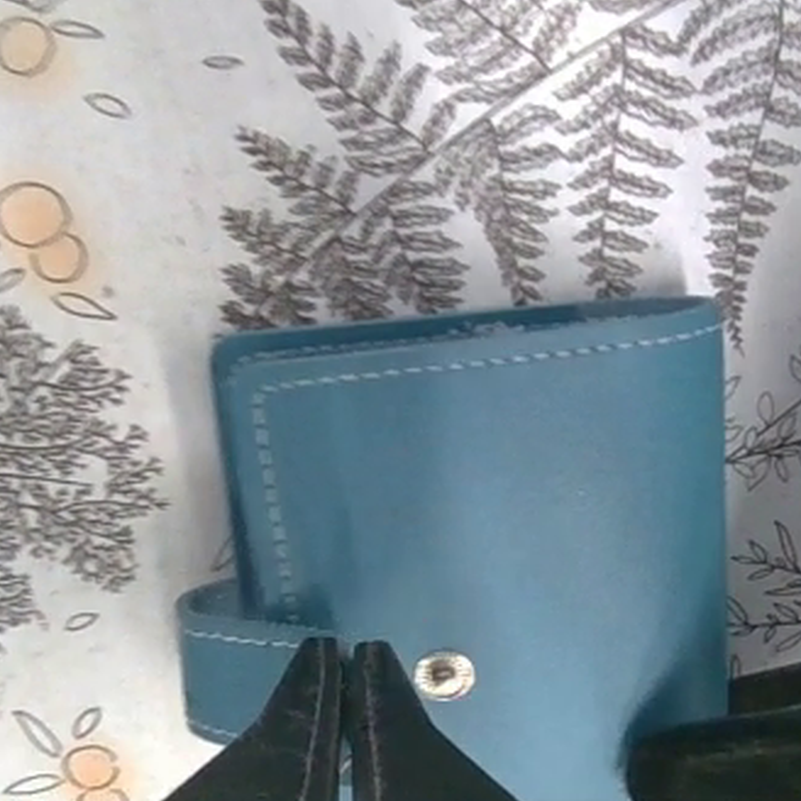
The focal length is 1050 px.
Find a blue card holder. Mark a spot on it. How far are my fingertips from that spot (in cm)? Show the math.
Where the fingertips would meet: at (353, 649), depth ≈ 14.9 cm
Blue card holder: at (474, 455), depth ≈ 15.4 cm
Forward = object depth - fingertip depth = 15.4 - 14.9 = 0.5 cm
Right of the fingertips ≈ 1.8 cm
Down from the fingertips ≈ -2.8 cm
Total distance = sqrt(forward^2 + right^2 + down^2) = sqrt(0.5^2 + 1.8^2 + (-2.8)^2) = 3.4 cm
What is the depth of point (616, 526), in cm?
15.9
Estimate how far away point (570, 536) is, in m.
0.159
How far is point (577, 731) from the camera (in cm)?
16.8
